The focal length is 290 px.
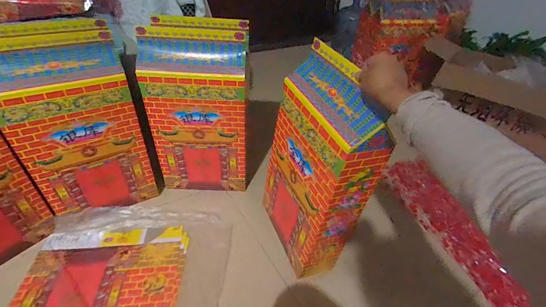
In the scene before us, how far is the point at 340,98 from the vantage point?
24.77 inches

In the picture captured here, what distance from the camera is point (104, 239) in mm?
944

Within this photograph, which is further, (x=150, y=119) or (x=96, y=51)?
(x=150, y=119)

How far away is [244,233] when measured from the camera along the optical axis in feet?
3.29

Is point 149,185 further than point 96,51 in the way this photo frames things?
Yes

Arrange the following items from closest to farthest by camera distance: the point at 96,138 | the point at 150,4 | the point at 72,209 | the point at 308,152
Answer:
the point at 308,152, the point at 96,138, the point at 72,209, the point at 150,4

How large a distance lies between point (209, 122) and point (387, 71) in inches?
23.56

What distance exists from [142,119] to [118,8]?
0.84m

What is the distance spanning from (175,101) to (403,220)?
0.95 metres

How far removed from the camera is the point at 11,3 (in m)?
1.09

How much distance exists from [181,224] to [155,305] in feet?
0.88

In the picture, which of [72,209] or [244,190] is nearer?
[72,209]

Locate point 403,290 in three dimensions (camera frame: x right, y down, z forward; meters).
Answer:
(0.396, 0.413, 0.866)

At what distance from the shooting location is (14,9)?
43.25 inches

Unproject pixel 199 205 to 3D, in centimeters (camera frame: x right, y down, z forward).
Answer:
(-28.1, 19.8, 108.0)

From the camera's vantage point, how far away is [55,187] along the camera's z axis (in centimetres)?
88.1

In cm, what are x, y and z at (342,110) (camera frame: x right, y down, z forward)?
(14.7, -9.0, 60.5)

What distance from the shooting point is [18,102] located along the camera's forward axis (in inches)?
27.91

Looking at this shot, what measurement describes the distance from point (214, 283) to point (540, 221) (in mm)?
814

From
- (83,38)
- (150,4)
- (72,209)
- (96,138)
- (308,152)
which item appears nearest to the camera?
(308,152)

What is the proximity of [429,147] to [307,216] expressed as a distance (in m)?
0.41

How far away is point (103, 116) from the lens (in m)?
0.83

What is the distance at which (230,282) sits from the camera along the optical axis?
87.6 cm
